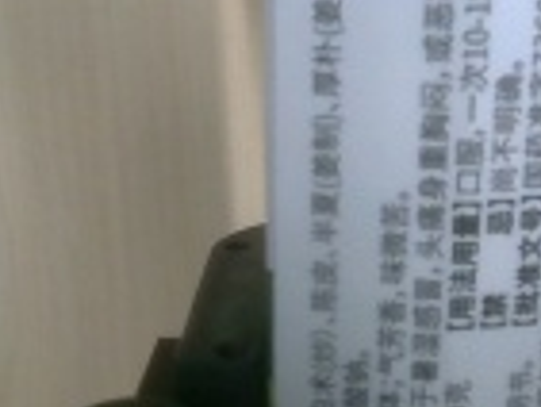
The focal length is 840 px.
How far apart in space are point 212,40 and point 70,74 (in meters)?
0.049

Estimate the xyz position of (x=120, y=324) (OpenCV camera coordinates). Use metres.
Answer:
(-0.053, 0.043, 0.300)

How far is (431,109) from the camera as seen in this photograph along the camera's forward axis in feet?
0.202

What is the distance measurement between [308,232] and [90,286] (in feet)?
0.798

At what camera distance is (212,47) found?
0.935 ft

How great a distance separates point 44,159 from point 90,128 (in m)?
0.019

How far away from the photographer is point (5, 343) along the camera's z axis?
299 mm

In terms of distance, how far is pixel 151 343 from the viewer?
30.2cm

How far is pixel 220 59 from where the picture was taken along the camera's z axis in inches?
11.25

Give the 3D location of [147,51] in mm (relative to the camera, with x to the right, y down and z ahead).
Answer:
(-41, -51, 284)

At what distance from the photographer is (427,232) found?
64 mm

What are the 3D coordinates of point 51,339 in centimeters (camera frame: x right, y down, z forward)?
(-7.7, 4.9, 30.0)

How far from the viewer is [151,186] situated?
292 millimetres

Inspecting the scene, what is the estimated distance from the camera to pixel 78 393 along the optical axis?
0.304 m

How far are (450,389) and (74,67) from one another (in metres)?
0.239

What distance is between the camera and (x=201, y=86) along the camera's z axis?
11.30 inches

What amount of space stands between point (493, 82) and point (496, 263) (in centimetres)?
1.4
